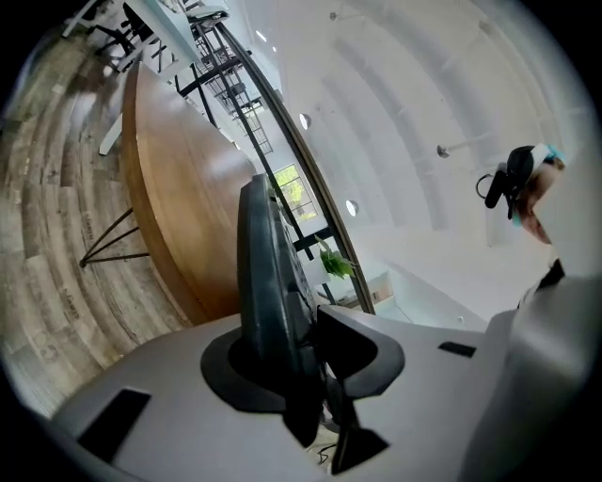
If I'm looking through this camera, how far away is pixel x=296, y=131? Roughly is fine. 62 centimetres.
